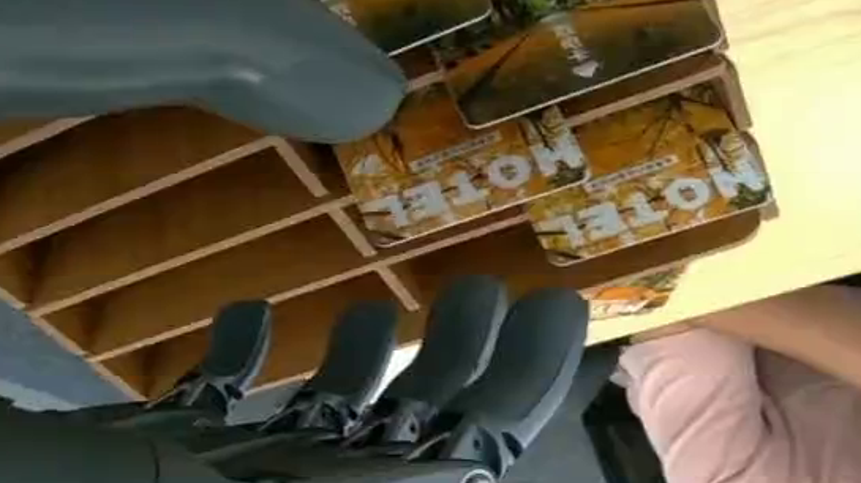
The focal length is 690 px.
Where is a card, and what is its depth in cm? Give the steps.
Position in the image: (438, 174)
Edge pixels: (349, 185), (561, 117)
Size in pixels = √((561 − 349)² + (185 − 117)²) = 223 px
Actual size ≈ 7.0 cm
Distance = focal length × actual size / size in pixels = 690 × 7.0 / 223 = 21.7 cm
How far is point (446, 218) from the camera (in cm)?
21.3
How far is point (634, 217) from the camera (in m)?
0.23
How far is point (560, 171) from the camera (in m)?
0.21
